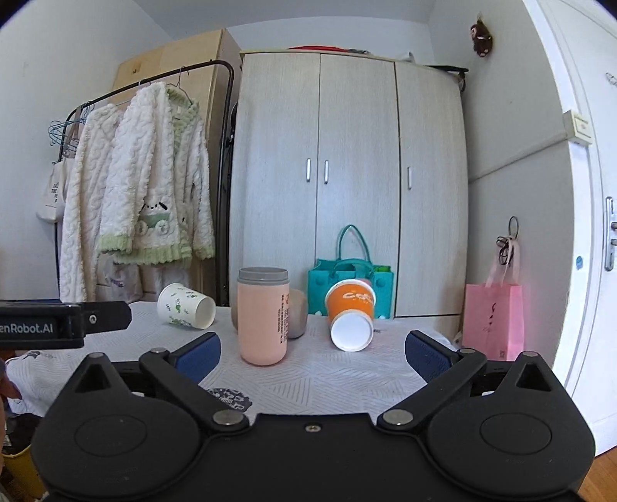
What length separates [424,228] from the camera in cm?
115.0

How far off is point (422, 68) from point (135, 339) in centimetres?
150.9

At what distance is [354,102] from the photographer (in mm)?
1077

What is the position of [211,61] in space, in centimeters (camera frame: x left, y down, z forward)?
(37.5, -79.0, 83.6)

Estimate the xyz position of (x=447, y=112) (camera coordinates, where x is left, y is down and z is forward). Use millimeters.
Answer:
(-643, -736, 1090)

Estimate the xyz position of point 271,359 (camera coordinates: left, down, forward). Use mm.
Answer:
(46, 105, 326)

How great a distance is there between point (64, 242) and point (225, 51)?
1236mm

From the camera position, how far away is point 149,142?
2.332 ft

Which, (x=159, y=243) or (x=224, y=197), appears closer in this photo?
(x=159, y=243)

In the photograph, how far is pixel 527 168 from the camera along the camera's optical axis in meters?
0.715

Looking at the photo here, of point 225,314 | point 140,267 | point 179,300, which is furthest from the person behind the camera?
point 140,267

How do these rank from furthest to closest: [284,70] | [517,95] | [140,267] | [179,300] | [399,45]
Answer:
[399,45] → [140,267] → [284,70] → [517,95] → [179,300]

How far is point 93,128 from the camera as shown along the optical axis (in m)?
0.733

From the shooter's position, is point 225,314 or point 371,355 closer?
point 371,355

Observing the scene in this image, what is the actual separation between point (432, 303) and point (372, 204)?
1.657 feet

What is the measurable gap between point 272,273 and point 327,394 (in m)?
0.141

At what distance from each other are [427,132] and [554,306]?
0.894 metres

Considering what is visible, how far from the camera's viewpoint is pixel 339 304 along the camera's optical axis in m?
0.425

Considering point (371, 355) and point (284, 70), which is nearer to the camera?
point (371, 355)

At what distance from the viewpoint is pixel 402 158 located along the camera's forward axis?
3.649ft

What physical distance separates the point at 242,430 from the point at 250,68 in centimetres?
136.9

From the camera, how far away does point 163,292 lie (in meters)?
0.424

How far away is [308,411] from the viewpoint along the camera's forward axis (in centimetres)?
23.7
